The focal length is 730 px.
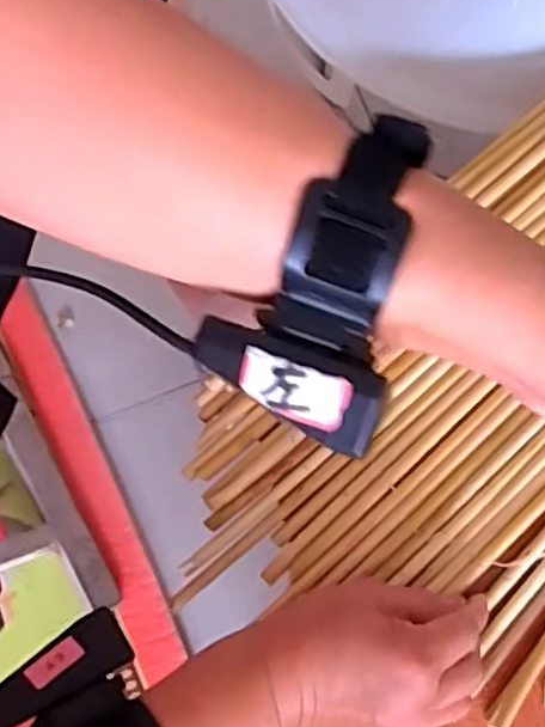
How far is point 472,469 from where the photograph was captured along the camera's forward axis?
0.413 m

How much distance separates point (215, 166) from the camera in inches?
9.32

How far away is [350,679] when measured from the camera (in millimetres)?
327

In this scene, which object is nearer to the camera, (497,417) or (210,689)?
(210,689)

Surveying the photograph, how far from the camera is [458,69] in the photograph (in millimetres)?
562

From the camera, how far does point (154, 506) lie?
69.7 cm

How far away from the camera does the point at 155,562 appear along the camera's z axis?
0.674 metres

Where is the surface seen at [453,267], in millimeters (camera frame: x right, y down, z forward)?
(59, -30, 233)

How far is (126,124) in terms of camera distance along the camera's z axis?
23.4 cm

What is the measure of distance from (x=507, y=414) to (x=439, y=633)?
14.0cm

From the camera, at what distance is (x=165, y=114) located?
0.766 ft

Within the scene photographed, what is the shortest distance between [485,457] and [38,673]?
256 mm

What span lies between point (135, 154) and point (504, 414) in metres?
0.268

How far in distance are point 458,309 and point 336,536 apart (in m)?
0.218

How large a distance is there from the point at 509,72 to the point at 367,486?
13.06 inches

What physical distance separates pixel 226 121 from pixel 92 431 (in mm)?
525

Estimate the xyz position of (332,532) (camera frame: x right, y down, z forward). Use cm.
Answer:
(3.6, 10.0, 42.0)

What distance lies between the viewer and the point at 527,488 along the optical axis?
406 mm

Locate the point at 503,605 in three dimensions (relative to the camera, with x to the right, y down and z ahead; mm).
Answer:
(134, 141, 396)

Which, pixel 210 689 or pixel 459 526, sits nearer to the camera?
pixel 210 689
